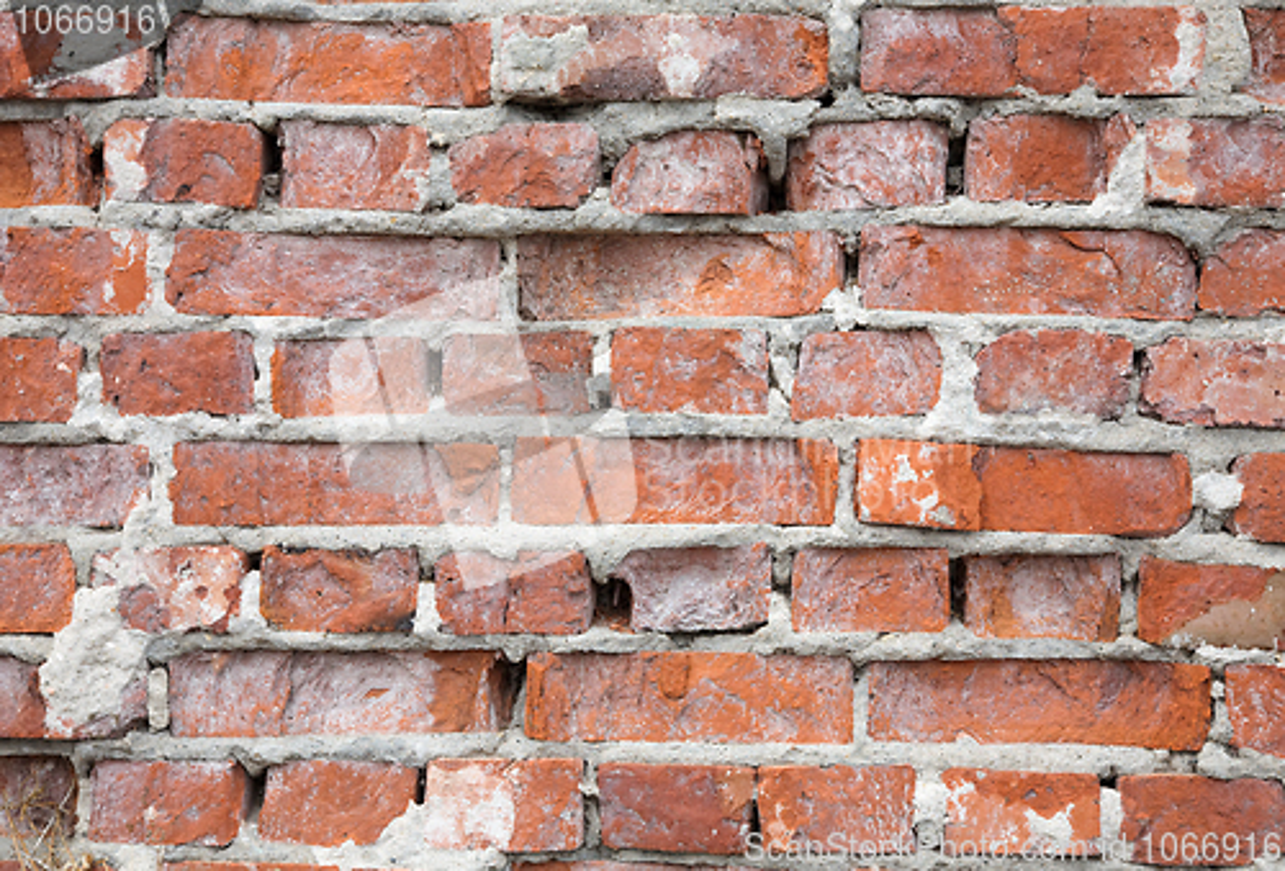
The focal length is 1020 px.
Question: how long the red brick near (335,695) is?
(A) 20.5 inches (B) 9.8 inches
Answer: B

